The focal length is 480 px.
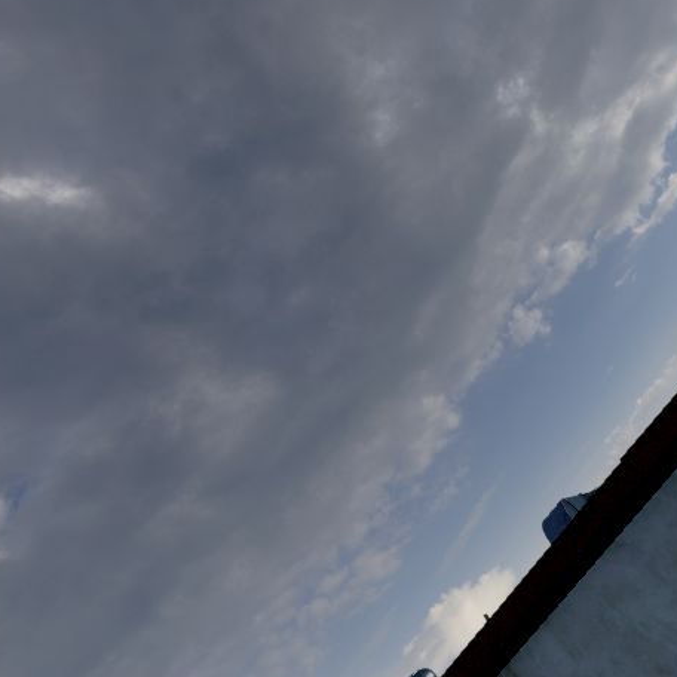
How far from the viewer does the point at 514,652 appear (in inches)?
127

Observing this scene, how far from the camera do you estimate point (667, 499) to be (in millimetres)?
2867

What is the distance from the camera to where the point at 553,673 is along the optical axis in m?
3.10

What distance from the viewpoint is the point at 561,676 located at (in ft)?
10.0

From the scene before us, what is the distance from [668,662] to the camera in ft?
8.87

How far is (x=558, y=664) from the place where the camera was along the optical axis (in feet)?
10.1

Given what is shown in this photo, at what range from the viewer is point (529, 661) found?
3206 millimetres

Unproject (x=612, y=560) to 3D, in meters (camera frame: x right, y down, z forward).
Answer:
(1.85, 1.49, 3.00)

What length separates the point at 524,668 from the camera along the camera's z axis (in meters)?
3.21

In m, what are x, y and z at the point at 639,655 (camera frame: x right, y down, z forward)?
(1.91, 1.99, 2.81)

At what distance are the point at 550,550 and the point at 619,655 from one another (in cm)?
71

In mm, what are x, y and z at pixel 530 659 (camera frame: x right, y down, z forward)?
(1368, 2244, 3201)

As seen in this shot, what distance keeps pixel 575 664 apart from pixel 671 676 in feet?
1.86

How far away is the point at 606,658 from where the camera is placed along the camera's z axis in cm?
292
